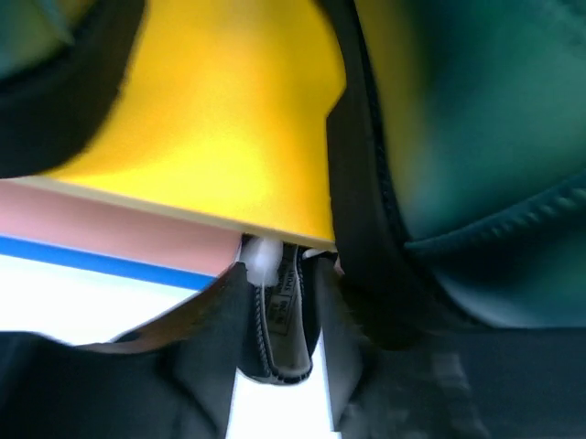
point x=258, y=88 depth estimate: 0.135 m
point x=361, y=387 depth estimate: 0.061 m
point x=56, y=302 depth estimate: 0.334 m
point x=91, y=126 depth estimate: 0.107 m
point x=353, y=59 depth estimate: 0.122 m
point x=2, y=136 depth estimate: 0.084 m
